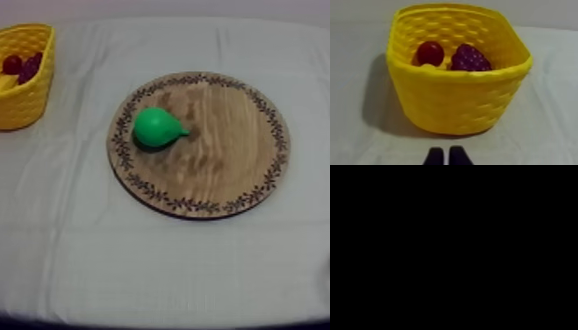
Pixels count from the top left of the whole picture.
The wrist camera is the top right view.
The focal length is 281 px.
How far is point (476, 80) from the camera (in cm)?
30.7
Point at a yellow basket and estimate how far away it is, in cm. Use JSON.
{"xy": [457, 98], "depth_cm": 32.3}
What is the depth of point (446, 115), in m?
0.345
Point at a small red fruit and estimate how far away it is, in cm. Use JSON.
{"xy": [430, 52], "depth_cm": 47.9}
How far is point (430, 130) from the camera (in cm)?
37.2
